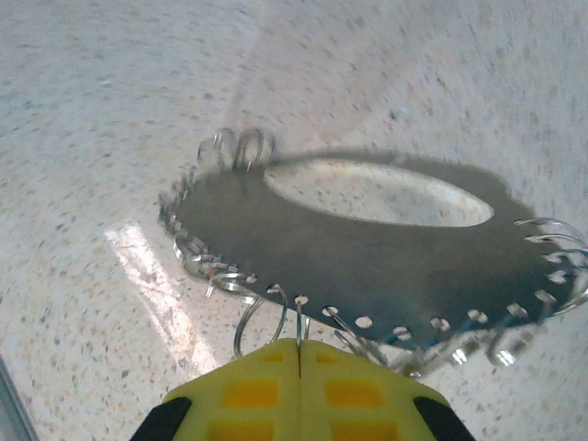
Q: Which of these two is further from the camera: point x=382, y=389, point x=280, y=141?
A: point x=280, y=141
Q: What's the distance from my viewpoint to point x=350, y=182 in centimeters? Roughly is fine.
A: about 21 cm
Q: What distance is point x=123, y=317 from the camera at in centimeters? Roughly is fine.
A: about 21 cm
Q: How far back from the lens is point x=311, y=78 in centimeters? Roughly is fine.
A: about 22 cm
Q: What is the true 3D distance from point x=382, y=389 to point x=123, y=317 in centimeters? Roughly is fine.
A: about 19 cm
